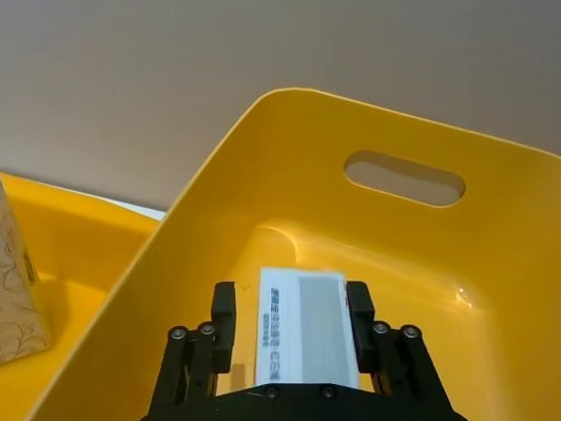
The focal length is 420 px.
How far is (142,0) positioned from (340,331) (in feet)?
0.677

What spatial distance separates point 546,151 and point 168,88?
23.1 cm

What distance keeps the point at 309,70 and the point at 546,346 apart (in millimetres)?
205

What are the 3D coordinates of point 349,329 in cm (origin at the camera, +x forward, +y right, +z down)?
(15.0, 2.5, 4.3)

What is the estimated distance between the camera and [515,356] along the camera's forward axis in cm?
25.4

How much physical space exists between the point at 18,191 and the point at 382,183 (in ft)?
0.723

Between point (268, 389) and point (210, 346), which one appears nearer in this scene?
point (268, 389)

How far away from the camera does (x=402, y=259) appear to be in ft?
0.991

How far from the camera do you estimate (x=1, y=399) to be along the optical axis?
0.679 ft

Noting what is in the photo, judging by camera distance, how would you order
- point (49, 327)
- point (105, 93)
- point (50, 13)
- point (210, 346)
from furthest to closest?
point (105, 93) → point (50, 13) → point (49, 327) → point (210, 346)

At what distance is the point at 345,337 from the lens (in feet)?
0.484

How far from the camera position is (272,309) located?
150 mm

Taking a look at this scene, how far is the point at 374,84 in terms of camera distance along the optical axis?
237 mm

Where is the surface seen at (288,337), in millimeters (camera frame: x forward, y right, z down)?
(145, 3, 44)

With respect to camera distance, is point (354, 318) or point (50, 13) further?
point (50, 13)

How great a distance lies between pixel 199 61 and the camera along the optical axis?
248 mm

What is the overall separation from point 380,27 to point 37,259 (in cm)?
24.3

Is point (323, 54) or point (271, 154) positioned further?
point (271, 154)

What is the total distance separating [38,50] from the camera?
264mm

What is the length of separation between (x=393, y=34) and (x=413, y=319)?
0.180 metres

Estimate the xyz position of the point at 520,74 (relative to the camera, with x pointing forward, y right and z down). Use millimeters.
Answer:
(218, 124, -70)

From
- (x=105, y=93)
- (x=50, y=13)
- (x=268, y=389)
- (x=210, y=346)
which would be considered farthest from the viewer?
(x=105, y=93)

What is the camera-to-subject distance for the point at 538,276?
0.254 metres
